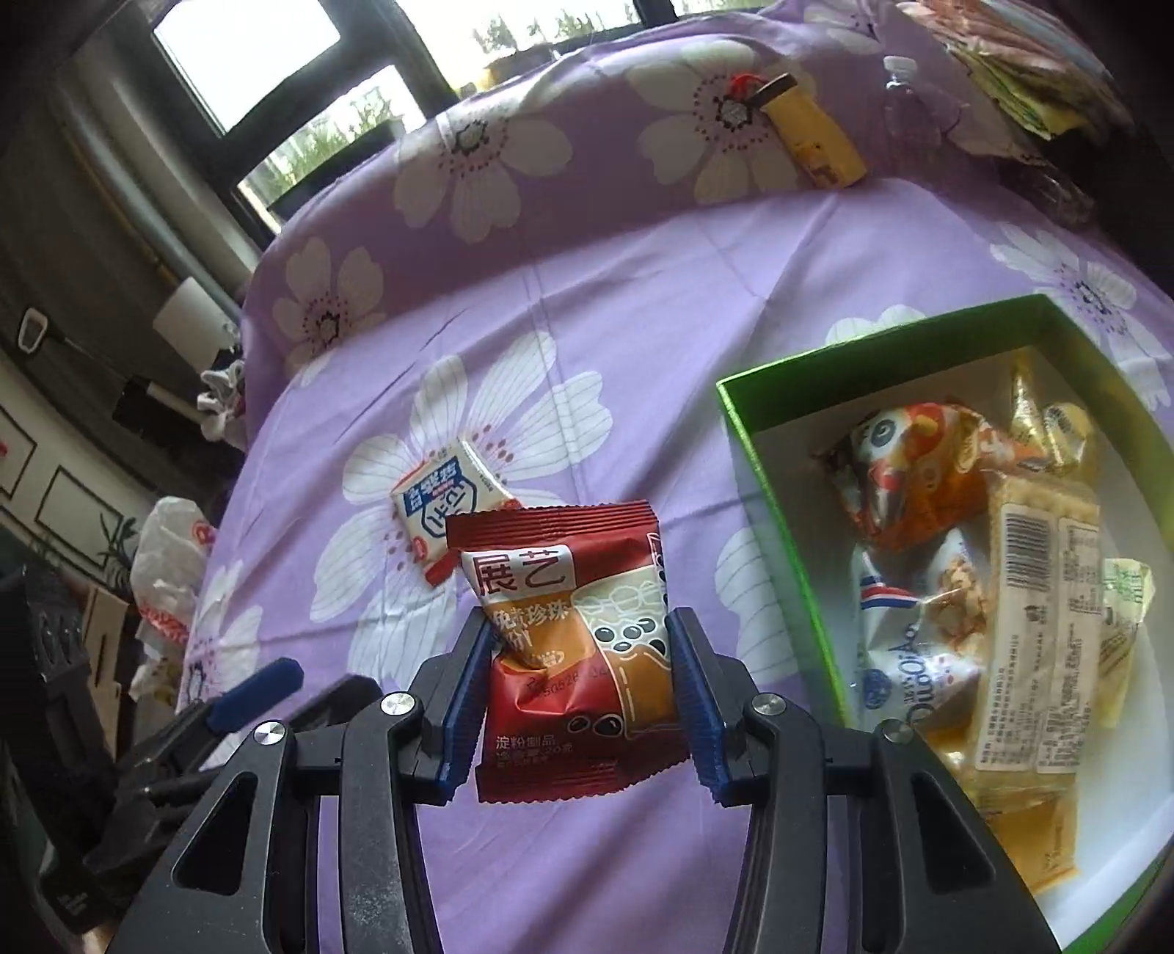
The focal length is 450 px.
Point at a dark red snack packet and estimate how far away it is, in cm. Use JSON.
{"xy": [580, 717], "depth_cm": 9.4}
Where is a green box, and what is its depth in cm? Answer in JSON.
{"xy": [780, 392], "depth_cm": 16.9}
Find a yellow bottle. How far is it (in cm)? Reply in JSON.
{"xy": [825, 164], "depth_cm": 32.5}
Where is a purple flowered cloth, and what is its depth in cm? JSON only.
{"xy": [544, 276], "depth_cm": 40.0}
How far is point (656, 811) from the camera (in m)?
0.149
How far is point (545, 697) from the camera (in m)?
0.095
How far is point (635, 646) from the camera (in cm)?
10.5
